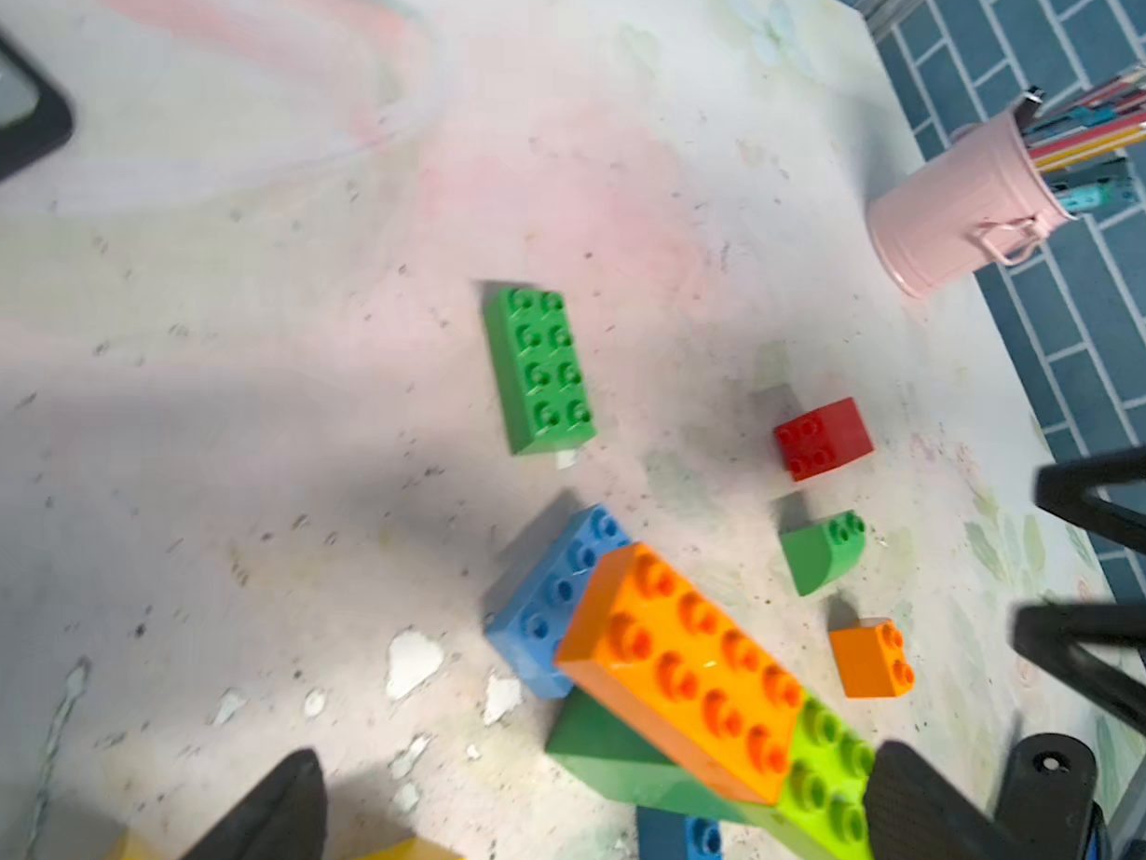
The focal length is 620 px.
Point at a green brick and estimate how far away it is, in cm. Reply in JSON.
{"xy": [527, 318], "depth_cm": 26.1}
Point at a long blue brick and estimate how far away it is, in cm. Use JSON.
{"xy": [527, 628], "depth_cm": 21.3}
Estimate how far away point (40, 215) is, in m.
0.193
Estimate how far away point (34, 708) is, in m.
0.157
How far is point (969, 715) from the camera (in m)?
0.379
